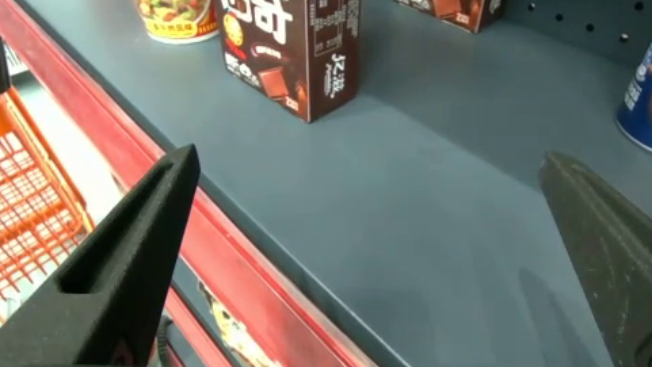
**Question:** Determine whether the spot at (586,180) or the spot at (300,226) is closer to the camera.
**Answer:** The spot at (586,180)

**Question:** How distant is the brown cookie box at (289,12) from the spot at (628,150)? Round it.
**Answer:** ~0.18 metres

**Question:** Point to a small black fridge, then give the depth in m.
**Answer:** Not visible

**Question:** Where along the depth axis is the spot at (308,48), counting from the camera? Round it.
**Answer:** ~0.22 metres

